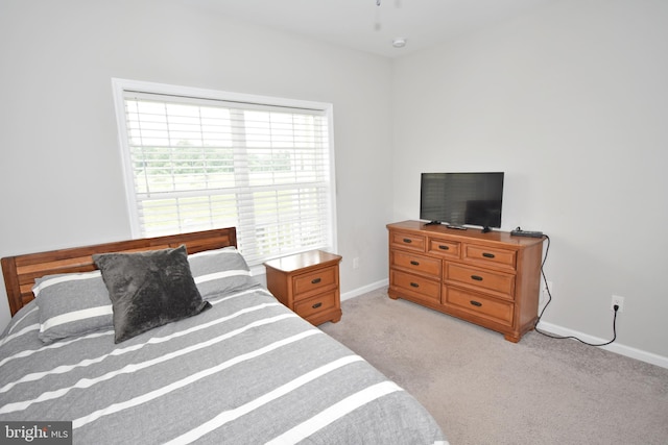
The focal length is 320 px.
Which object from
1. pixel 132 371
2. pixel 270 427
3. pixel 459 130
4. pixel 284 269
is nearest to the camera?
pixel 270 427

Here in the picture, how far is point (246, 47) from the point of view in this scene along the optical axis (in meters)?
2.68

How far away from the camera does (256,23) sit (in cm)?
270

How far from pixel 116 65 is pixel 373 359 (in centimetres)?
276

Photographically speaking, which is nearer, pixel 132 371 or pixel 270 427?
pixel 270 427

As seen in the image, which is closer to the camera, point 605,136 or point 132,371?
point 132,371

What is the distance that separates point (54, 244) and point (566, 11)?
4.00 metres

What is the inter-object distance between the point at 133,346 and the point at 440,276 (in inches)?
99.0

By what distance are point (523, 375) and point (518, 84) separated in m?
2.35

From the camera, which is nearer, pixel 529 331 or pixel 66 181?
pixel 66 181

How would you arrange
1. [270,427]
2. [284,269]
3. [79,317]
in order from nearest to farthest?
1. [270,427]
2. [79,317]
3. [284,269]

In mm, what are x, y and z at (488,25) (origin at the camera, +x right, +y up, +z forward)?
(1399, 1780, 2904)

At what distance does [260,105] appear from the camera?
283 centimetres

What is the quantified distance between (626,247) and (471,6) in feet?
7.13

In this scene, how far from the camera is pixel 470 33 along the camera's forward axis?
3051 millimetres

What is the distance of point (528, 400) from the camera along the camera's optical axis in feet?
6.51

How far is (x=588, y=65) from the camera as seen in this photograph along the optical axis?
241cm

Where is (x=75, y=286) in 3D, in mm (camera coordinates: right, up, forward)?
(-1462, -360, 1821)

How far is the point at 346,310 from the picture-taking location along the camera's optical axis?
3.36m

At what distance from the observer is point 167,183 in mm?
2453

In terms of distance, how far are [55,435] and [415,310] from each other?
2862 millimetres

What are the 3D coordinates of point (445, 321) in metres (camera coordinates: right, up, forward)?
(1.05, -0.94, 3.04)

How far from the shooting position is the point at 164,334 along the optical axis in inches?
66.6
